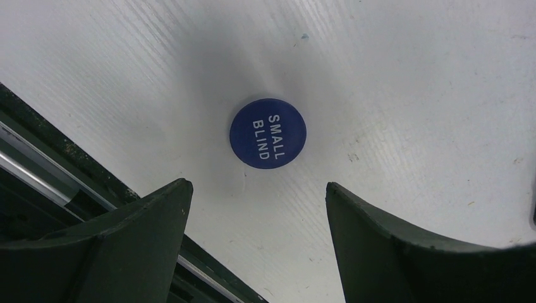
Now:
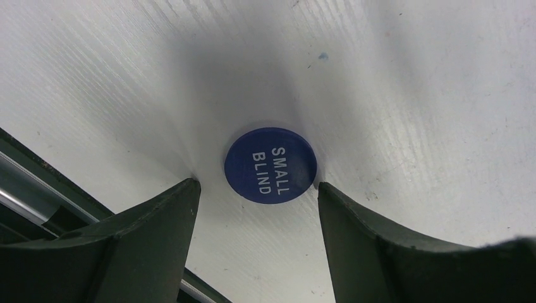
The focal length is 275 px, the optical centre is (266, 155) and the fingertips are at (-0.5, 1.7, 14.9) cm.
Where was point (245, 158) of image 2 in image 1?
[246, 126]
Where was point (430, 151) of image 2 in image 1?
[396, 113]
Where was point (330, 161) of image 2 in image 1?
[317, 126]
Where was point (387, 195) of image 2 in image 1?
[366, 155]
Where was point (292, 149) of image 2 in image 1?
[285, 116]
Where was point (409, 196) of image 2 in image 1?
[385, 156]
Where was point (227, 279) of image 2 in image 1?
[232, 252]
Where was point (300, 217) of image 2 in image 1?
[295, 181]
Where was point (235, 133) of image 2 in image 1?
[237, 105]
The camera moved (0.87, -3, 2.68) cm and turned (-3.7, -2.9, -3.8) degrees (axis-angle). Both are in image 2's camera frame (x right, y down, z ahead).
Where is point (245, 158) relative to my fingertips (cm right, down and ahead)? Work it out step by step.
Same point in image 1: (246, 126)
Lens distortion: small
With the camera's turn undone = (246, 126) rotated by (3.7, 2.9, 3.8) degrees = (262, 107)
Disparity in y = 107 − 158 = -51 px
Pixels from centre = 107 − 155 = -48 px
Depth = (focal length × move down − pixels from centre × move ahead) ÷ disparity = (275 × (-3) − (-48) × 2.68) ÷ (-51) = (-825 − (-128.64)) ÷ (-51) = -696.36 ÷ (-51) = 13.7 cm
Right of the camera = (x − centre x) × depth ÷ focal length = (245 − 266) × 13.7 ÷ 275 = -1.0 cm
Down from the camera = (y − centre y) × depth ÷ focal length = (158 − 155) × 13.7 ÷ 275 = 0.1 cm
From the fingertips = (right, down, depth) − fingertips = (-1.0, 0.1, 13.7) − (-0.5, 1.7, 14.9) = (-0.5, -1.6, -1.2) cm
If I closed now, would that point be between the fingertips? no
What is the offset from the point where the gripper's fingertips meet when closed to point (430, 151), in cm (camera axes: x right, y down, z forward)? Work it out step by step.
Same point in image 1: (396, 113)
Lens distortion: small
With the camera's turn undone = (396, 113) rotated by (3.7, 2.9, 3.8) degrees = (418, 103)
Disparity in y = 103 − 151 = -48 px
Pixels from centre = 103 − 155 = -52 px
Depth = (focal length × move down − pixels from centre × move ahead) ÷ disparity = (275 × (-3) − (-52) × 2.68) ÷ (-48) = (-825 − (-139.36)) ÷ (-48) = -685.64 ÷ (-48) = 14.3 cm
Right of the camera = (x − centre x) × depth ÷ focal length = (430 − 266) × 14.3 ÷ 275 = 8.5 cm
Down from the camera = (y − centre y) × depth ÷ focal length = (151 − 155) × 14.3 ÷ 275 = -0.2 cm
From the fingertips = (right, down, depth) − fingertips = (8.5, -0.2, 14.3) − (-0.5, 1.7, 14.9) = (9.0, -1.9, -0.6) cm
If I closed now, would that point be between the fingertips? no
